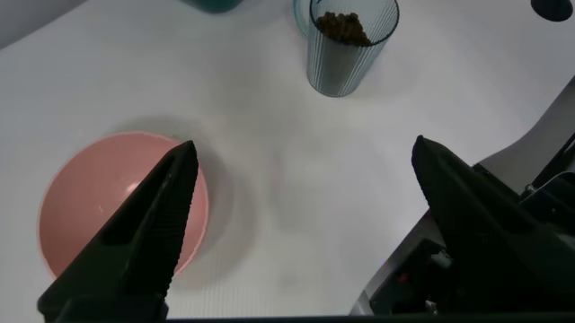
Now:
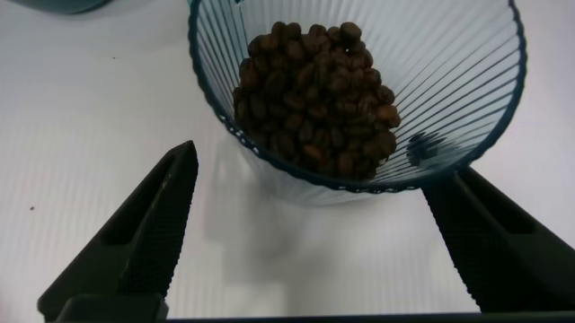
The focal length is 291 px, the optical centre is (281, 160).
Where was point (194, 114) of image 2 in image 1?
[282, 56]
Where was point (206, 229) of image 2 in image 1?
[289, 103]
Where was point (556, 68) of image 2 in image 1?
[456, 38]
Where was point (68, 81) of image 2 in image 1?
[224, 41]
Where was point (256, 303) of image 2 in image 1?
[312, 132]
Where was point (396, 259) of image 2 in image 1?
[374, 118]
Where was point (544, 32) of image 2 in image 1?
[451, 21]
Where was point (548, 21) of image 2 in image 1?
[454, 15]
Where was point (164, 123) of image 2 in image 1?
[268, 60]
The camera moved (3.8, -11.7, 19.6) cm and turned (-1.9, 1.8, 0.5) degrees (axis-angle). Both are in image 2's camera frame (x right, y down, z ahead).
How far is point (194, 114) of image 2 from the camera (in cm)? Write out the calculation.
In image 1: (282, 56)
Lens distortion: small
Corrected for the turn = (282, 56) rotated by (1.9, -1.8, -0.5) degrees = (272, 45)
Shift in x = 272 - 194 = 78 px
Pixels from centre = 272 - 281 = -9 px
Depth = (focal length * move right - pixels from centre * move ahead) / shift = (291 * 3.8 - (-9) * 19.6) / 78 = (1105.8 - (-176.4)) / 78 = 1282.2 / 78 = 16.4 cm
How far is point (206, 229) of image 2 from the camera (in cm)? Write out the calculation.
In image 1: (289, 103)
Lens distortion: small
Corrected for the turn = (289, 103) rotated by (1.9, -1.8, -0.5) degrees = (279, 93)
Shift in y = 93 - 229 = -136 px
Pixels from centre = 93 - 160 = -67 px
Depth = (focal length * move down - pixels from centre * move ahead) / shift = (291 * (-11.7) - (-67) * 19.6) / (-136) = (-3404.7 - (-1313.2)) / (-136) = -2091.5 / (-136) = 15.4 cm
